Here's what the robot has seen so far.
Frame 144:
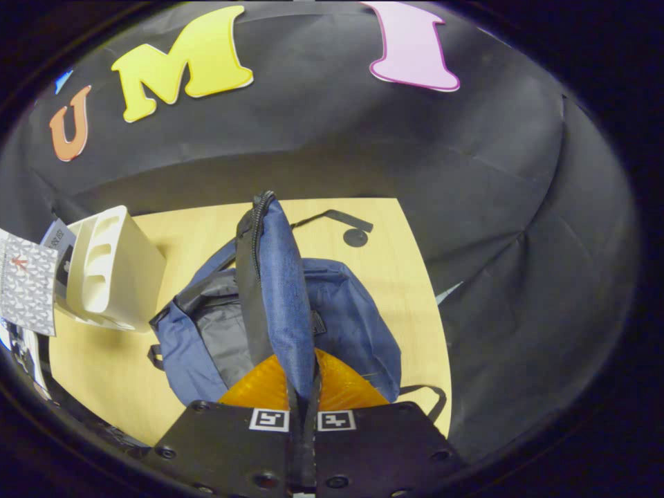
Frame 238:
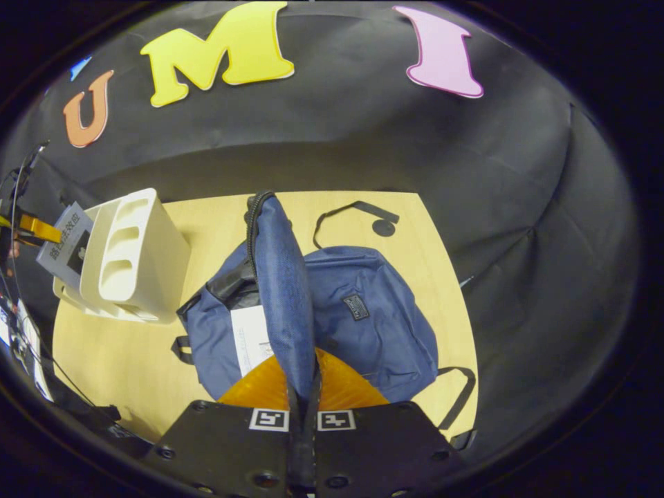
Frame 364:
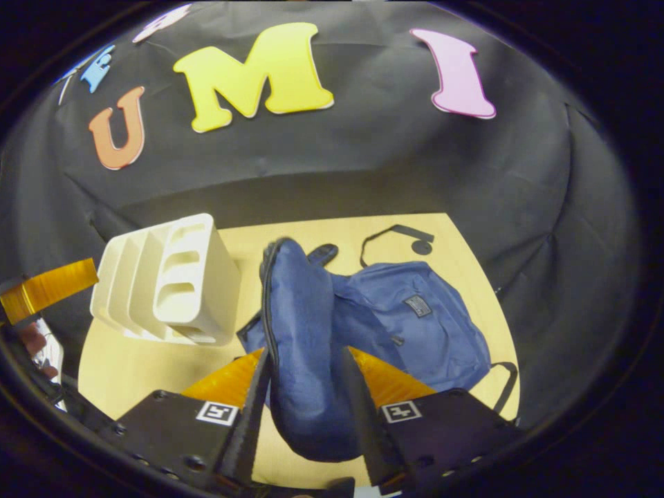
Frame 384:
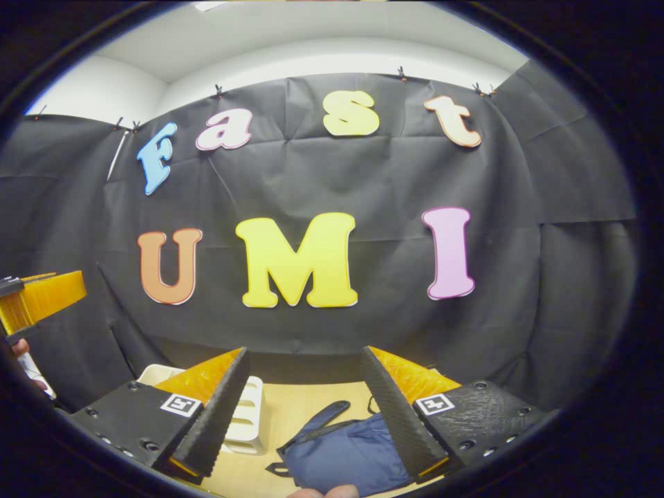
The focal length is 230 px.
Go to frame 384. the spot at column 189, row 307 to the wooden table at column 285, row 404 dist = 48.5 centimeters
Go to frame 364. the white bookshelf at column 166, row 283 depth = 31.6 centimeters
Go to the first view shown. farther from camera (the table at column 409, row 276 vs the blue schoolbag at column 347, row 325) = the table
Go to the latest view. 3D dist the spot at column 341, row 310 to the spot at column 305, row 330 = 12.4 centimeters
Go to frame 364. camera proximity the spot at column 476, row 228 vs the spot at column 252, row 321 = the spot at column 252, row 321
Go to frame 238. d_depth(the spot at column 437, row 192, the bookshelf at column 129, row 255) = 31.5 centimeters
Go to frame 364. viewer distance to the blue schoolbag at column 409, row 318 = 37.7 centimeters
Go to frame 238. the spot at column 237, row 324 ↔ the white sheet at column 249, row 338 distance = 3.7 centimeters
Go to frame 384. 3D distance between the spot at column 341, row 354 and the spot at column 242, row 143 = 84.3 centimeters
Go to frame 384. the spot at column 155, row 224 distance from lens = 65.0 centimeters
